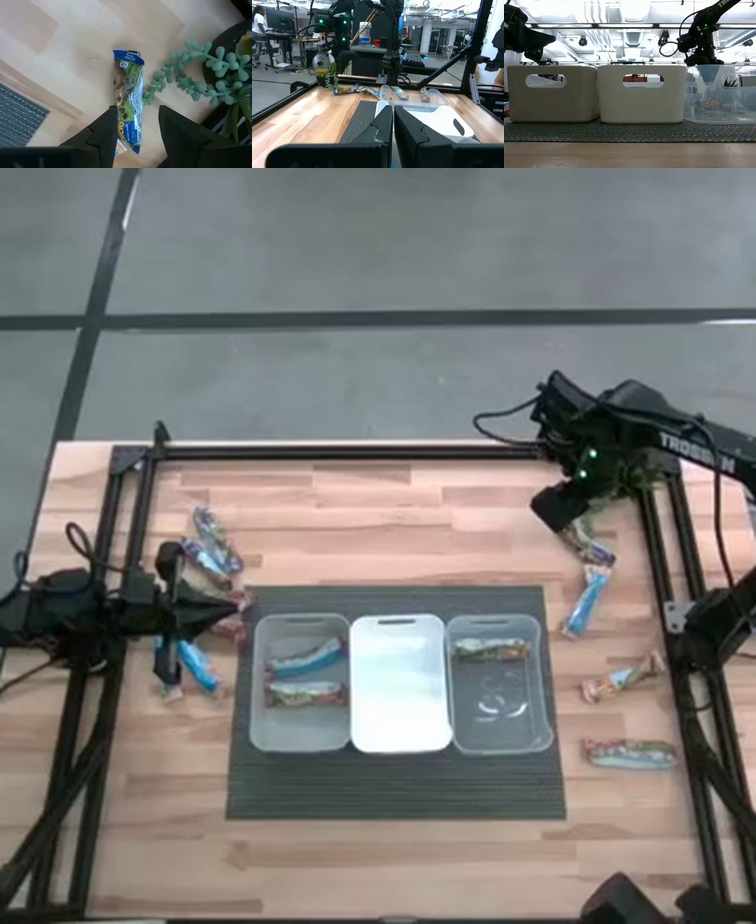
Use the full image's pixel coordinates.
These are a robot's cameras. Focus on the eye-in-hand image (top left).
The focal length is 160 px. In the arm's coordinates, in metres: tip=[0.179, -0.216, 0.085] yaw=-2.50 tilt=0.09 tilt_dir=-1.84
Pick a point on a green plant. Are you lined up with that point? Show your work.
Green plant: pixel (244, 63)
Spot straight below the gripper: (131, 84)
Gap right in the picture ≈ 0.094 m
Gap up in the picture ≈ 0.030 m
Picture right, in the arm's axes = (cos(yaw), sin(yaw)) = (cos(-2.50), sin(-2.50)) = (-0.801, -0.598)
Picture up, in the arm's axes = (-sin(yaw), cos(yaw)) = (0.598, -0.801)
Move = gap right × picture right + gap up × picture up = 0.094 × (-0.801, -0.598) + 0.030 × (0.598, -0.801) = (-0.057, -0.080) m
New position = tip + move = (0.179, -0.216) + (-0.057, -0.080) = (0.122, -0.296) m
Distance to move = √((-0.057)² + (-0.080)²) = 0.098 m
Lined up (within 0.02 m)? 0.098 ≥ 0.02, so no
